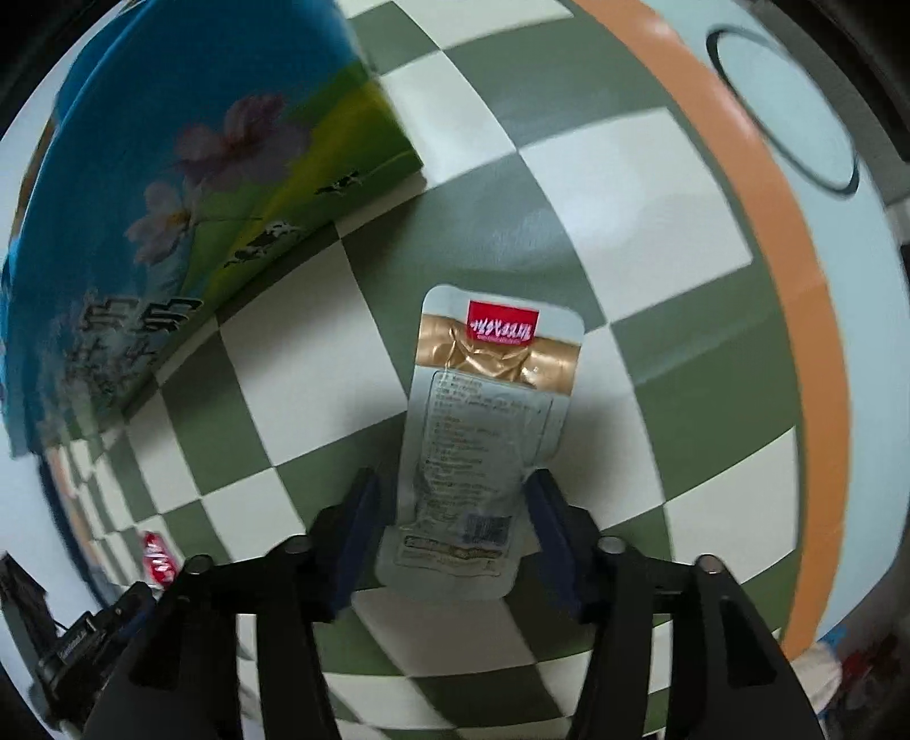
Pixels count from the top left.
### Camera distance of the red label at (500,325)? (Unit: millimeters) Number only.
115

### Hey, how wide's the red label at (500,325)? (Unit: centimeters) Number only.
1.3

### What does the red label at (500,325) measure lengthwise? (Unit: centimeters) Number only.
2.3

